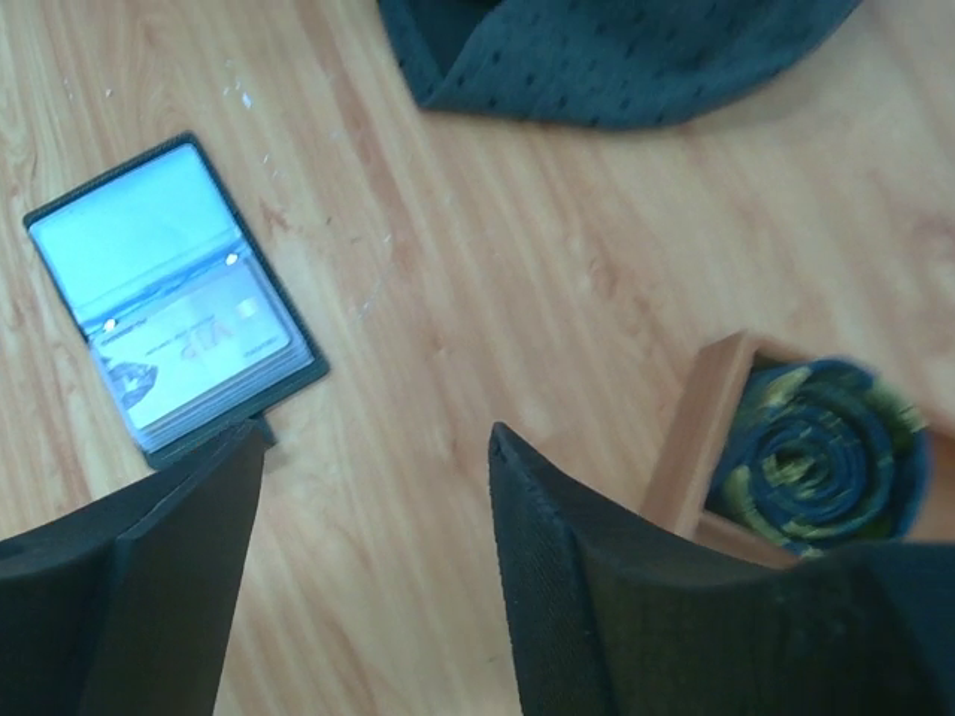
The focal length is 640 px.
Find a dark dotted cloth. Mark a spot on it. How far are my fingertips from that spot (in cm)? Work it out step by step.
Where the fingertips would meet: at (368, 438), depth ≈ 14.9 cm
Dark dotted cloth: at (599, 63), depth ≈ 36.7 cm
Forward = object depth − fingertip depth = 36.7 − 14.9 = 21.8 cm
Right of the fingertips ≈ 12.4 cm
Down from the fingertips ≈ -18.7 cm
Straight-line distance = √(forward² + right² + down²) = √(21.8² + 12.4² + (-18.7)²) = 31.3 cm
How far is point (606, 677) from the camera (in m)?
0.065
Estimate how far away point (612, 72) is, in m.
0.367
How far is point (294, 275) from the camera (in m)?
0.345
